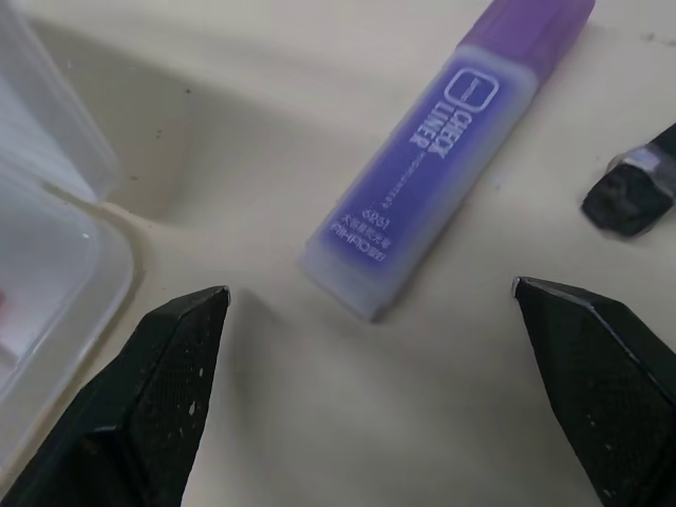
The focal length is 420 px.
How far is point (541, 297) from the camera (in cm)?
8.7
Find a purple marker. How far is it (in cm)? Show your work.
Location: (446, 158)
Endpoints: (411, 109), (486, 165)
Apparent span = sqrt((486 - 411)**2 + (165 - 109)**2) = 94 px
Actual span ~ 2.4 cm
Depth = focal length * actual span / apparent span = 420 * 2.4 / 94 = 10.7 cm
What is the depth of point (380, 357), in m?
0.11
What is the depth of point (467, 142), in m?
0.10
